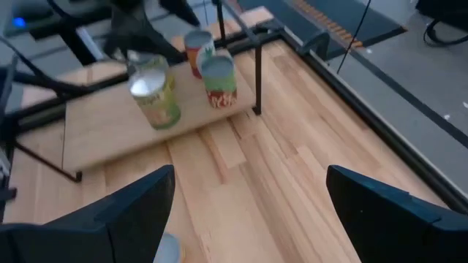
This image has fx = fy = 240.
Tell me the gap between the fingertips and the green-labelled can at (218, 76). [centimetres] about 33.7 centimetres
